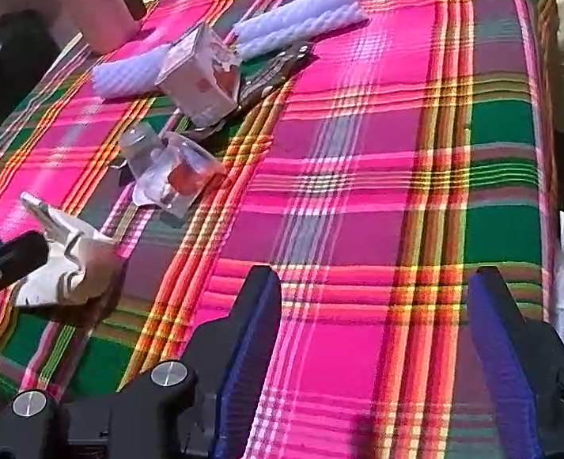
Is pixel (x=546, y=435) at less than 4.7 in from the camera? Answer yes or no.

yes

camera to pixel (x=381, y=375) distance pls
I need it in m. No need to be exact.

0.18

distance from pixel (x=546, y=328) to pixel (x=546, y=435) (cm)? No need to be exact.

3

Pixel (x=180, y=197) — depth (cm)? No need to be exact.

29

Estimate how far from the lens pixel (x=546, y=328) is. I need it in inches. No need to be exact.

3

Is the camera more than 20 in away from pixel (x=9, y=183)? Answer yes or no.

no

